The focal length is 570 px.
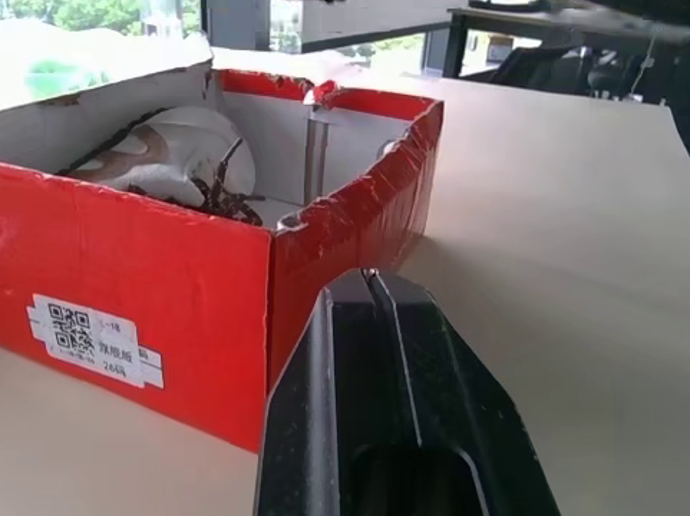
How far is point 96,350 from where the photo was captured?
7.60 inches

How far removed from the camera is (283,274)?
0.158 metres

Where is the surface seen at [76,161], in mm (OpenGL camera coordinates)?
(-124, 45, -256)

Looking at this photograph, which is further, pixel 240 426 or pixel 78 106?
pixel 78 106

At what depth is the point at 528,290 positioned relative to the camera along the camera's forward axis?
0.294m

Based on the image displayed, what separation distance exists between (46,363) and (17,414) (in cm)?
2.5

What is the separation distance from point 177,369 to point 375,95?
19.9 cm

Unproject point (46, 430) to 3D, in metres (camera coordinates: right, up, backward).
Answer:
(-0.099, -0.058, -0.183)

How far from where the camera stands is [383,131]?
1.052ft

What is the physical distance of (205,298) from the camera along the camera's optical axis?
16.5 centimetres

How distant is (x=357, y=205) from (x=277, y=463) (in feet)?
0.474

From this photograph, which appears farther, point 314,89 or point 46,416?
point 314,89

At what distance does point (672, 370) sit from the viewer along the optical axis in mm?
244

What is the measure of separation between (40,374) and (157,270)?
8.0cm

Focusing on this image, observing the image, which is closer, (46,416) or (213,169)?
(46,416)

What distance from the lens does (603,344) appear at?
257mm

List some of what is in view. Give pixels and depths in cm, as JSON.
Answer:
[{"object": "white QR label", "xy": [95, 341], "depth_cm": 19.1}]

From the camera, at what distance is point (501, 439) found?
0.062 metres
